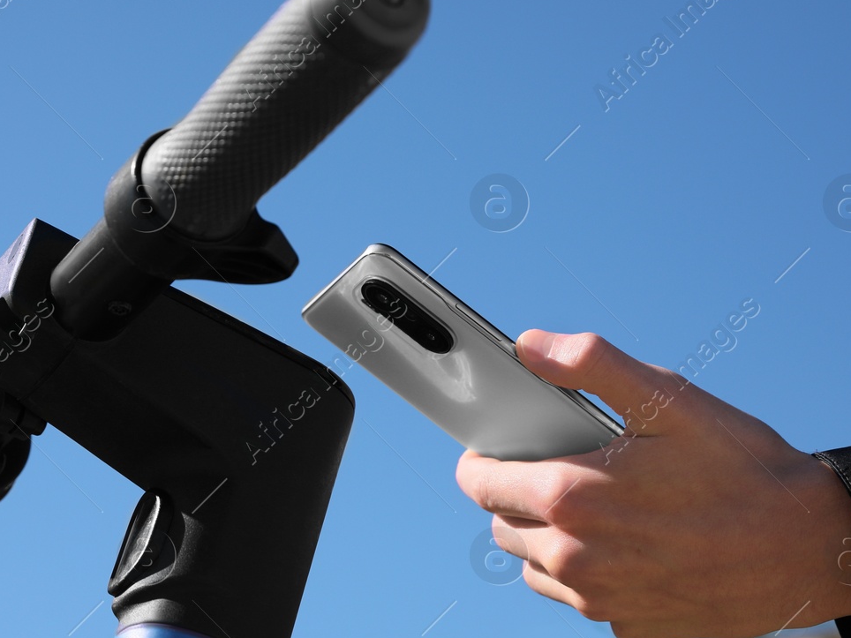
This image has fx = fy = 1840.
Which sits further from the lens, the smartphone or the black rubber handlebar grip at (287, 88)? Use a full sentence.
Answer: When the black rubber handlebar grip at (287, 88) and the smartphone are compared by camera distance, the farther is the smartphone.
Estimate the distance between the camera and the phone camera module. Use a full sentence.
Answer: The depth of the phone camera module is 65 cm.
